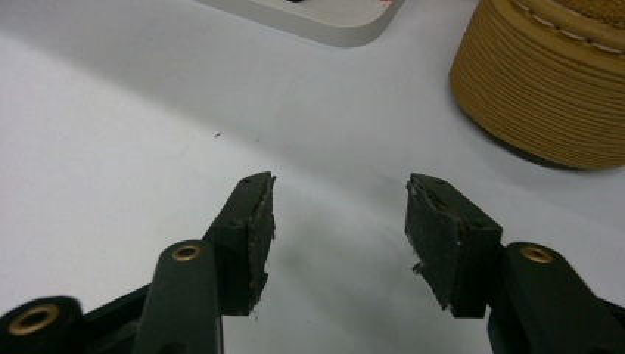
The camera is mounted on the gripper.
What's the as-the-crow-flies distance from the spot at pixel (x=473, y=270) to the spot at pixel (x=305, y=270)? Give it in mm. Around 60mm
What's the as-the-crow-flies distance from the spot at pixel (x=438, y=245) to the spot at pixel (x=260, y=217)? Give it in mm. Around 42mm
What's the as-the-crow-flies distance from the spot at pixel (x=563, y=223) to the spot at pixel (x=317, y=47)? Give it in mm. Around 134mm
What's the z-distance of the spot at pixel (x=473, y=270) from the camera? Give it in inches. Around 2.6in
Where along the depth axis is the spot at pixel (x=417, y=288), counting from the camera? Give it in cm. Around 10.8cm
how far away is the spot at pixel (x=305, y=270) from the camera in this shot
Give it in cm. Around 11.3cm
